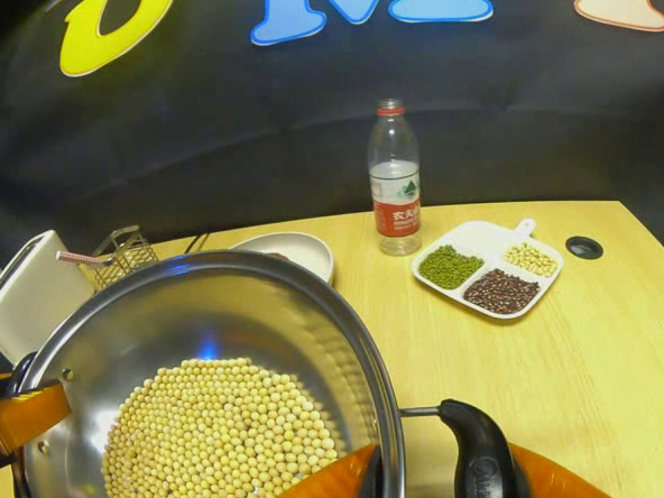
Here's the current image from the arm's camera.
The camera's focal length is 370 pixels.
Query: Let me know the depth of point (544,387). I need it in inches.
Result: The camera is 10.0 in from point (544,387).
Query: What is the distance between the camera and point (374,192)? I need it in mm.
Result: 445 mm, roughly.
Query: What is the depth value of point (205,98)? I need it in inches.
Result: Somewhere near 20.4 in.
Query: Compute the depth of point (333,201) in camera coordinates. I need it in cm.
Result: 60.9 cm or so.
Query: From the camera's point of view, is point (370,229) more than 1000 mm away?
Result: no
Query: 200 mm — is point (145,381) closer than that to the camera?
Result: no
